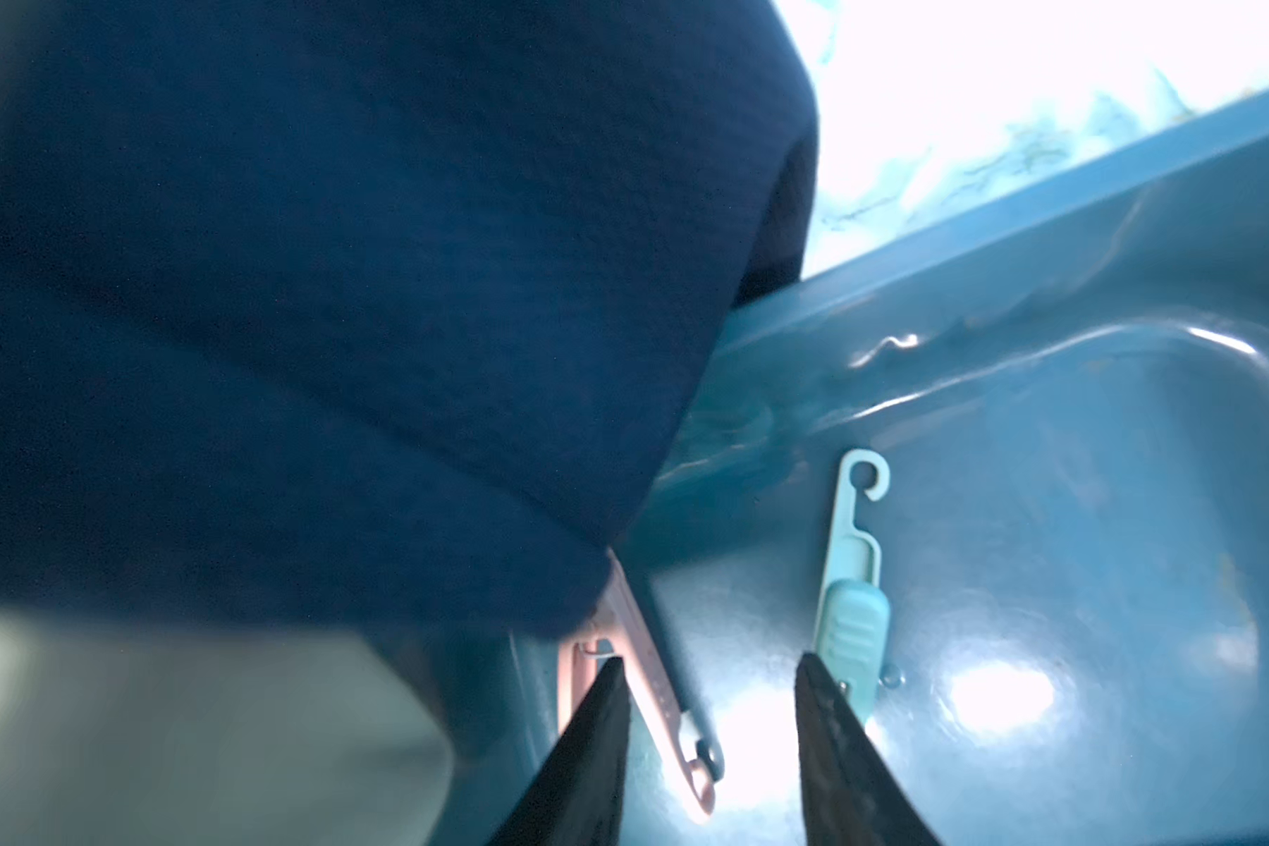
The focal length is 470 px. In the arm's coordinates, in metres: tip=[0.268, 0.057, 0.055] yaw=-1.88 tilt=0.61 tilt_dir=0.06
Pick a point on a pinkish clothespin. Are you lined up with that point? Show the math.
Pinkish clothespin: pixel (653, 696)
Spot straight below the gripper: (734, 620)
Gap right in the picture ≈ -0.018 m
Gap up in the picture ≈ -0.015 m
Picture right, in the arm's axes = (cos(yaw), sin(yaw)) = (cos(-1.88), sin(-1.88)) = (-0.304, -0.953)
Picture up, in the arm's axes = (-sin(yaw), cos(yaw)) = (0.953, -0.304)
Move = gap right × picture right + gap up × picture up = -0.018 × (-0.304, -0.953) + (-0.015) × (0.953, -0.304) = (-0.009, 0.022) m
Goal = tip + move = (0.268, 0.057) + (-0.009, 0.022) = (0.259, 0.079) m
Length of the move = √((-0.009)² + 0.022²) = 0.024 m
Lined up (within 0.02 m)? 0.024 ≥ 0.02, so no
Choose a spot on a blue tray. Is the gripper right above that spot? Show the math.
Blue tray: pixel (1092, 586)
Spot straight below the gripper: (734, 620)
Gap right in the picture ≈ 0.088 m
Gap up in the picture ≈ 0.013 m
Picture right, in the arm's axes = (cos(yaw), sin(yaw)) = (cos(-1.88), sin(-1.88)) = (-0.304, -0.953)
Picture up, in the arm's axes = (-sin(yaw), cos(yaw)) = (0.953, -0.304)
Move = gap right × picture right + gap up × picture up = 0.088 × (-0.304, -0.953) + 0.013 × (0.953, -0.304) = (-0.014, -0.088) m
Goal = tip + move = (0.268, 0.057) + (-0.014, -0.088) = (0.254, -0.031) m
Length of the move = √((-0.014)² + (-0.088)²) = 0.089 m
Lined up (within 0.02 m)? 0.089 ≥ 0.02, so no
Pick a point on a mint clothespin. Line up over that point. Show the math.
Mint clothespin: pixel (851, 586)
Spot straight below the gripper: (734, 620)
Gap right in the picture ≈ 0.031 m
Gap up in the picture ≈ 0.014 m
Picture right, in the arm's axes = (cos(yaw), sin(yaw)) = (cos(-1.88), sin(-1.88)) = (-0.304, -0.953)
Picture up, in the arm's axes = (-sin(yaw), cos(yaw)) = (0.953, -0.304)
Move = gap right × picture right + gap up × picture up = 0.031 × (-0.304, -0.953) + 0.014 × (0.953, -0.304) = (0.004, -0.034) m
Goal = tip + move = (0.268, 0.057) + (0.004, -0.034) = (0.272, 0.023) m
Length of the move = √(0.004² + (-0.034)²) = 0.034 m
Lined up before moving (within 0.02 m)? 0.034 ≥ 0.02, so no
